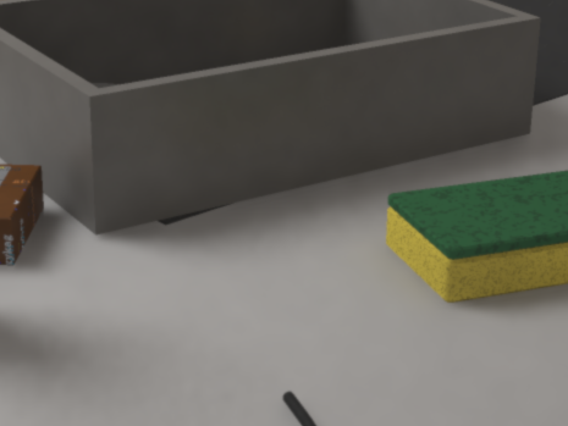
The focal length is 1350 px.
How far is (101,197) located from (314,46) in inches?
12.69

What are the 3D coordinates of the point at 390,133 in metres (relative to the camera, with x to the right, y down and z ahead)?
(0.062, -0.046, 0.782)

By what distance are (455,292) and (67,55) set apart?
0.349m

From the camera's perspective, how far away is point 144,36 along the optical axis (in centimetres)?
89.0

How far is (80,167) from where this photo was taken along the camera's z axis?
694 millimetres

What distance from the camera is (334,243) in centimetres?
69.3

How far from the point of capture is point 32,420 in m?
0.534

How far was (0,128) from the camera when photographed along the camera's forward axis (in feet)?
2.570

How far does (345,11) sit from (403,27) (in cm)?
6.9

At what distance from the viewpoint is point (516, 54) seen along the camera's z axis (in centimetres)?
81.5

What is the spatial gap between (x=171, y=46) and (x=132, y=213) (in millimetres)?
230

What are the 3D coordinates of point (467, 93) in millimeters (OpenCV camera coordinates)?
(110, -72, 804)

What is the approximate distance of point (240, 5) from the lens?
3.025 ft

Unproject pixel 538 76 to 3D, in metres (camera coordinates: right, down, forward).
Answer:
(0.181, -0.097, 0.957)

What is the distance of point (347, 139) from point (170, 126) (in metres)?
0.117

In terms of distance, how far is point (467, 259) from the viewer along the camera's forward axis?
24.61 inches

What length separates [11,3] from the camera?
83.0 centimetres

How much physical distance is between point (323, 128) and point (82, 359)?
23.2 centimetres
